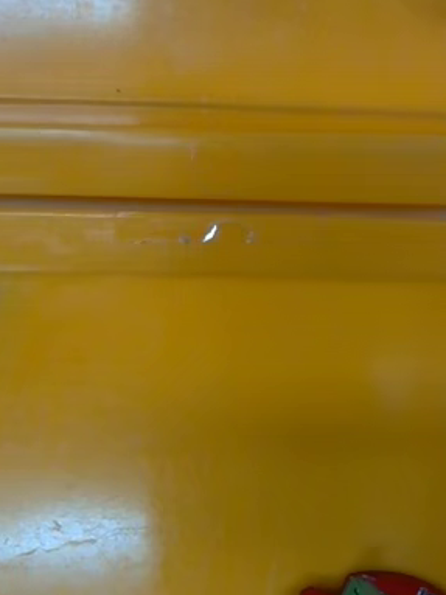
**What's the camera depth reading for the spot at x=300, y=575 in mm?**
246

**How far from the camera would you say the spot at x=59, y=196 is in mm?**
136

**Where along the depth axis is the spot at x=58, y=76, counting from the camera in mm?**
187

